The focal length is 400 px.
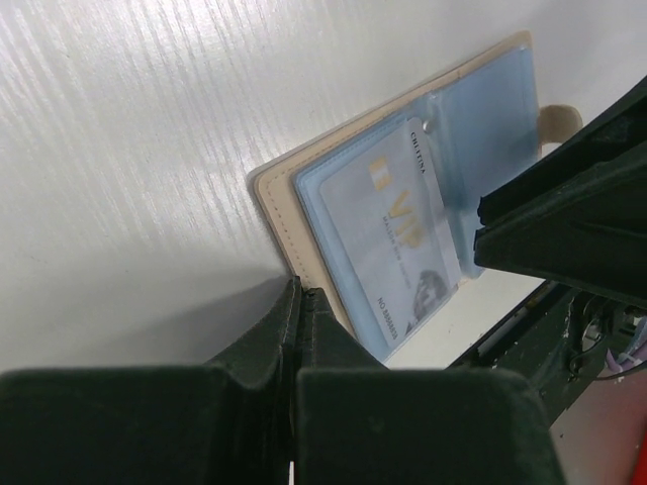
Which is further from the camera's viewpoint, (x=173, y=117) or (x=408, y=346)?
(x=408, y=346)

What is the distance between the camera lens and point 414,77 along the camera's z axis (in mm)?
158

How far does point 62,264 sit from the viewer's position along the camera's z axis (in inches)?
4.18

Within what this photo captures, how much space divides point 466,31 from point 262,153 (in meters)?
0.108

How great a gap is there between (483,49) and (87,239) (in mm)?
176

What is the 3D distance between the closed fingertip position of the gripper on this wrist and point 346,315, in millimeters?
22

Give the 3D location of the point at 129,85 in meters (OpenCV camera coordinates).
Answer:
(-0.052, -0.043, 0.105)

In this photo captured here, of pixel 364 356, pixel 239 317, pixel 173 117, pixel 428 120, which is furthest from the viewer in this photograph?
pixel 428 120

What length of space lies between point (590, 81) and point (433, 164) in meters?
0.145

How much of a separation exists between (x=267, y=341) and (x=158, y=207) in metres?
0.055

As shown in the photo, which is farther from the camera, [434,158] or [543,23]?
[543,23]

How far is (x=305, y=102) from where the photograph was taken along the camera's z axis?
134 millimetres

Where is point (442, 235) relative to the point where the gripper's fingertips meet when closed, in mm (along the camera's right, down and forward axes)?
(60, -24, 34)

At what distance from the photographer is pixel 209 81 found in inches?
4.55

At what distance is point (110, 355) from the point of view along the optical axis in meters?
0.119

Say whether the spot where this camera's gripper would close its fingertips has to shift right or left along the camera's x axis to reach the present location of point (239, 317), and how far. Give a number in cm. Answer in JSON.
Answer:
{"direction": "left", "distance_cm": 2.5}

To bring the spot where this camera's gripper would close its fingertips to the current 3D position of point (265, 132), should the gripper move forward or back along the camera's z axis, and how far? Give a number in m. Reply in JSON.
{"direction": "back", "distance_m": 0.020}

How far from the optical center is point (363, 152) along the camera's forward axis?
147 mm

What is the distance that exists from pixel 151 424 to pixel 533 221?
0.450ft

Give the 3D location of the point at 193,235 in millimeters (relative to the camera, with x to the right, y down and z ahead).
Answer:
(-42, -4, 124)

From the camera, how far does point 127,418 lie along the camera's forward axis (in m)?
0.031

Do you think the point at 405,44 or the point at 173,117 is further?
the point at 405,44

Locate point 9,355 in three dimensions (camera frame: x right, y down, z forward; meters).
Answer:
(-0.085, 0.029, 0.104)

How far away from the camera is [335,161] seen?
0.142 metres

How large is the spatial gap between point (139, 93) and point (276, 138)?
0.043 meters

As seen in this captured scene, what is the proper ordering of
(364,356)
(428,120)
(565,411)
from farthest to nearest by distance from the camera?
(565,411) > (428,120) > (364,356)

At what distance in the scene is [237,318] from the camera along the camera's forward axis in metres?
0.140
